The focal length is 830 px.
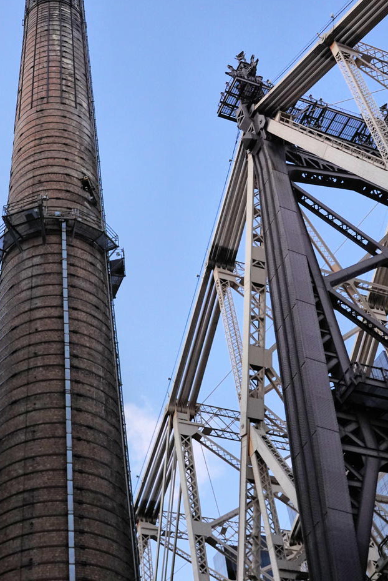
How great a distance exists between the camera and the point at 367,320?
2330 centimetres

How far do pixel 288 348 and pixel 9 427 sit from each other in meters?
9.11

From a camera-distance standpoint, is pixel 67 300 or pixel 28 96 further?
pixel 28 96

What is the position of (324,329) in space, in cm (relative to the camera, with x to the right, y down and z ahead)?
(372, 111, 2352)

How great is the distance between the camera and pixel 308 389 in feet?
70.5

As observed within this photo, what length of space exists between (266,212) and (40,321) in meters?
8.38

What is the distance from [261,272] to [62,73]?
649 inches

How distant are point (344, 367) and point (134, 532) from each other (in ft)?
29.0

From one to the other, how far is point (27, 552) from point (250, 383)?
336 inches

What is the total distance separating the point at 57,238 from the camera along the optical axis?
30.4 meters

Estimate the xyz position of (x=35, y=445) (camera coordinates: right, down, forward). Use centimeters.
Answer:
(-475, 464, 2476)

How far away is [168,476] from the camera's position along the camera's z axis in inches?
1402

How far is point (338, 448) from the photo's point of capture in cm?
2049

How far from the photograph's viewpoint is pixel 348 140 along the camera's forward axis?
2831 centimetres

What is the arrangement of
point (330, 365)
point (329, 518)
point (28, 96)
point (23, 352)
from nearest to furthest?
1. point (329, 518)
2. point (330, 365)
3. point (23, 352)
4. point (28, 96)

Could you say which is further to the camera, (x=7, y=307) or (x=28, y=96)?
(x=28, y=96)

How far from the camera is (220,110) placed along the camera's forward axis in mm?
31494

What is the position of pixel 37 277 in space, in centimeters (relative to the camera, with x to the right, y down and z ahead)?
(-550, -47, 2915)

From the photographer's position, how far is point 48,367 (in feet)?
87.3

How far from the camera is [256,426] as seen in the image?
25591 mm

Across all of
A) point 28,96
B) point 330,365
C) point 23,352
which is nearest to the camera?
point 330,365

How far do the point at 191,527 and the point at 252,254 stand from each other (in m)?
10.1

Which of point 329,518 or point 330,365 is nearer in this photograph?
point 329,518
